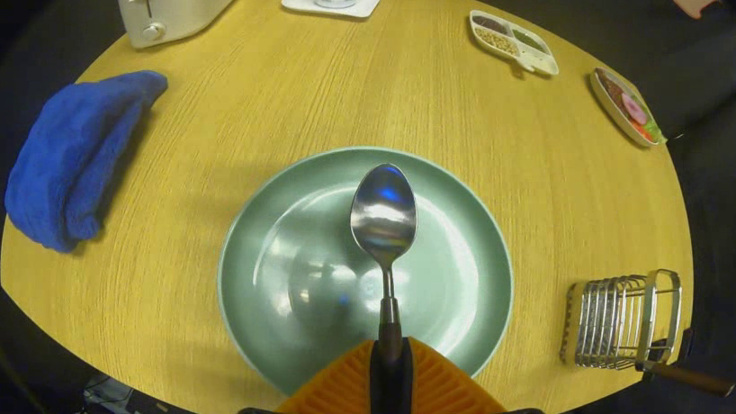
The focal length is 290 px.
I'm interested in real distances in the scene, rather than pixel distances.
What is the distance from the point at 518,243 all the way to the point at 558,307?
0.088m

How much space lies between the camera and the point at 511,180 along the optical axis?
26.4 cm

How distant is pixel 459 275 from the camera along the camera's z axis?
205 millimetres

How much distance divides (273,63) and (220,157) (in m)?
0.140

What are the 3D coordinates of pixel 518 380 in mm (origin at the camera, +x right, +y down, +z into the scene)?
(131, 178, 187)

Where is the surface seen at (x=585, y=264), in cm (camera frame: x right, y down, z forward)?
(23.4, 6.8, 24.3)

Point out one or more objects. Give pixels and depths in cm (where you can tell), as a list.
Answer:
- wire cutlery holder [617, 321]
- green plate [271, 326]: 16.9 cm
- spoon [383, 211]: 14.7 cm

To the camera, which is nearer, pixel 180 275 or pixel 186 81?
pixel 180 275

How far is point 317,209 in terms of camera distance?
8.05 inches

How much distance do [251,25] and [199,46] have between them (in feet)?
0.251

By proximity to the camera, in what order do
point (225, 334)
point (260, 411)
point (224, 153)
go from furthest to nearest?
point (224, 153), point (225, 334), point (260, 411)

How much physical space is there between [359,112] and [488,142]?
13.6 centimetres

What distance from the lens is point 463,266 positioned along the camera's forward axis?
0.207 meters

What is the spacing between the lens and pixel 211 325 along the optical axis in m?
0.167

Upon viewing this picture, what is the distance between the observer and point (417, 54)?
0.312 m

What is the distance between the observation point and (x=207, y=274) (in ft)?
0.592

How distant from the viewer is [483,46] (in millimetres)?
343

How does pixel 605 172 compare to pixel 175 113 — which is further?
pixel 605 172
